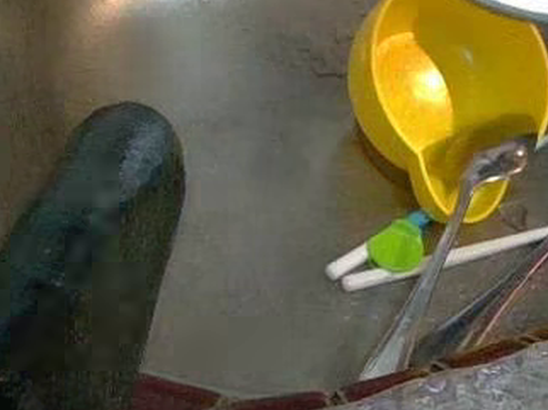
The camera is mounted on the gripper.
Operator: depth of the spot at x=371, y=140
Report lengths in meters.
Robot: 0.326 metres.
Operator: In three-dimensional space, how far apart are the spot at x=421, y=33 and the spot at x=55, y=341? Report lengths in meters.
Robot: 0.291 metres.
Operator: Do you think the spot at x=421, y=33 or the spot at x=106, y=313 is closer to the camera?
Robot: The spot at x=106, y=313.
Operator: What is the distance between the spot at x=232, y=239 and the spot at x=371, y=140, measured point to point? Report lengths in meters.
Robot: 0.080 metres.
Operator: I'd like the distance from the camera to the spot at x=55, y=341. Report lengths in meters.
Robot: 0.066 metres.
